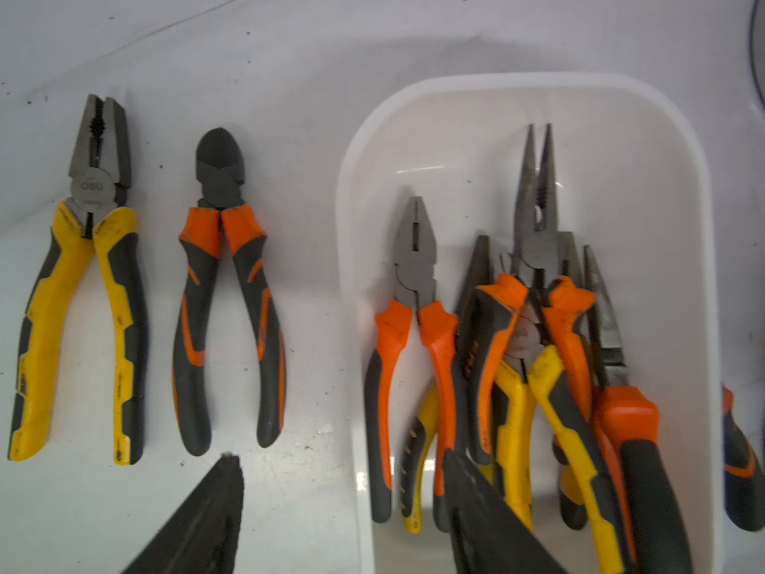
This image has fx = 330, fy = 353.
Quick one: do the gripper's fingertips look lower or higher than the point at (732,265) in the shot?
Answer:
In the shot, the gripper's fingertips appear lower than the point at (732,265).
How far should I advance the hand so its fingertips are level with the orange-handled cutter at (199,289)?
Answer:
Approximately 84 mm.
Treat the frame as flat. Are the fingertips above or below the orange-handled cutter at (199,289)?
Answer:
The fingertips appear below the orange-handled cutter at (199,289) in the frame.
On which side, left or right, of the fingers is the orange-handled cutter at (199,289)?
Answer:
Easy: left.
